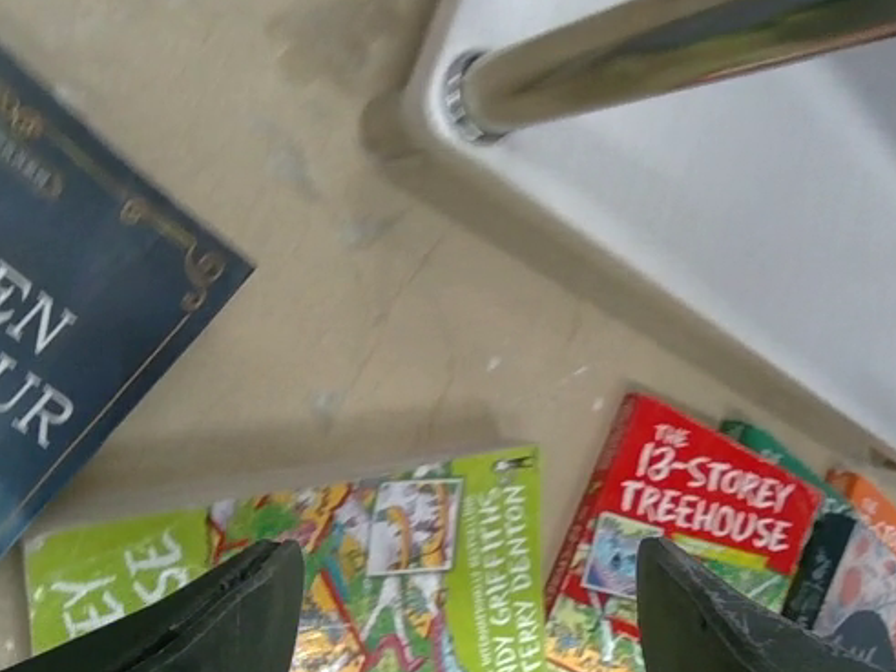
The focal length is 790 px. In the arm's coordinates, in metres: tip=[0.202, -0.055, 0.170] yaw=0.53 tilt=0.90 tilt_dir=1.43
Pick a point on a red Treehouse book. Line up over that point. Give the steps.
Red Treehouse book: at (681, 486)
Where the gripper would land: (188, 427)
Offset right in the image ≈ 0.239 m
Offset up in the image ≈ -0.052 m
Image right, in the arm's axes = (cos(yaw), sin(yaw)) = (cos(0.53), sin(0.53)) = (0.863, 0.506)
Image up, in the arm's axes = (-sin(yaw), cos(yaw)) = (-0.506, 0.863)
Move = offset right × image right + offset up × image up = 0.239 × (0.863, 0.506) + (-0.052) × (-0.506, 0.863) = (0.233, 0.076) m
Goal = tip + move = (0.202, -0.055) + (0.233, 0.076) = (0.435, 0.021) m
Length of the move = √(0.233² + 0.076²) = 0.245 m
Lined up before the move (within 0.02 m)? 0.245 ≥ 0.02, so no
